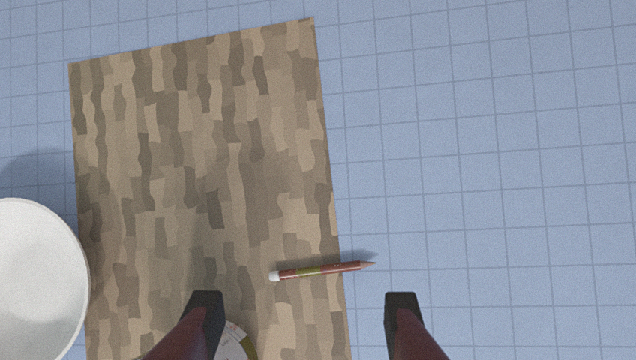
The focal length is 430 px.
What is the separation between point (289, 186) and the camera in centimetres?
34.6

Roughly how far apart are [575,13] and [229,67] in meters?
0.272

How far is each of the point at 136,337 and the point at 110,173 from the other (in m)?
0.144

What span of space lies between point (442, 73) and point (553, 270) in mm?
167

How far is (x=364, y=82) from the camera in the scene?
34.1cm

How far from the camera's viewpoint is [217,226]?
0.355 m

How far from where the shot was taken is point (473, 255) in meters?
0.319

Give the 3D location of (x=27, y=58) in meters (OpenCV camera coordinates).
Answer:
(-0.273, -0.114, 0.400)

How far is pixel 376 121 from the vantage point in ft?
1.108

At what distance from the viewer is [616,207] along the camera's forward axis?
0.303m

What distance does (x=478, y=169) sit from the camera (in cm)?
32.2

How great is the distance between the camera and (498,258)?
0.315m

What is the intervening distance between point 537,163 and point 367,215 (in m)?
0.131

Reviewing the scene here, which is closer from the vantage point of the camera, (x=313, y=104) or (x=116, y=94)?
(x=313, y=104)

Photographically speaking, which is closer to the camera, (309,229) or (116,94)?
(309,229)

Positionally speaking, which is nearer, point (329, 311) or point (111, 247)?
point (329, 311)

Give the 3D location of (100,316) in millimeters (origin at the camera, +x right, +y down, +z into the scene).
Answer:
(-189, 118, 370)
